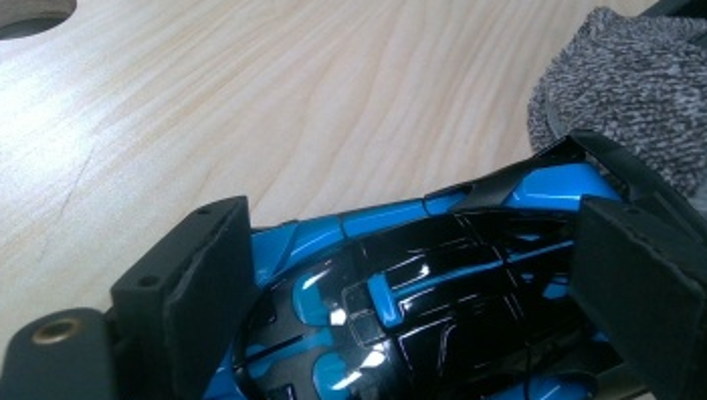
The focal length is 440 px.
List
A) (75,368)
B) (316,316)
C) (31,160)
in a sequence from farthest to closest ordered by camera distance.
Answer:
1. (31,160)
2. (316,316)
3. (75,368)

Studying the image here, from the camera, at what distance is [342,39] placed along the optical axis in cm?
21.0

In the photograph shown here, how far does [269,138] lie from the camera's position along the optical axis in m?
0.167

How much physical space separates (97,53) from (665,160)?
218 mm

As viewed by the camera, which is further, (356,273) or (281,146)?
(281,146)

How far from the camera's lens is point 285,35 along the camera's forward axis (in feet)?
0.682

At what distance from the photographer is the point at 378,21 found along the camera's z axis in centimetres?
22.2

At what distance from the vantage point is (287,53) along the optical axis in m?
0.200

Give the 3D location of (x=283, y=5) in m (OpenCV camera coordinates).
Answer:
(-0.035, -0.100, 0.224)

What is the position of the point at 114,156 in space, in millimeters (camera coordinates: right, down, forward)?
(-84, -15, 156)

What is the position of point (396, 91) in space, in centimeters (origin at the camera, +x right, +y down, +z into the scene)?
(1.9, -4.7, 18.9)

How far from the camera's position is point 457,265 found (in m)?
0.091

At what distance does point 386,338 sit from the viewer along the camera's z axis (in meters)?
0.084

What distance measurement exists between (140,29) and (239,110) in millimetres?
73

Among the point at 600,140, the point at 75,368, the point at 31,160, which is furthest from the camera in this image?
the point at 31,160

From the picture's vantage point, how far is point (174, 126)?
0.548 ft

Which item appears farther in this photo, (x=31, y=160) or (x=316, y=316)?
(x=31, y=160)

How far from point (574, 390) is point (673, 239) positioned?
0.129 feet

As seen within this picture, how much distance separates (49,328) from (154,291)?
0.050 ft

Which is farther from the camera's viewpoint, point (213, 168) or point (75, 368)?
point (213, 168)

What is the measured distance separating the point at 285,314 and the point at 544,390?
0.058m

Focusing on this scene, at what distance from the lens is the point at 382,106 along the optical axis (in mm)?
183

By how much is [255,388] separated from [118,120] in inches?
5.05
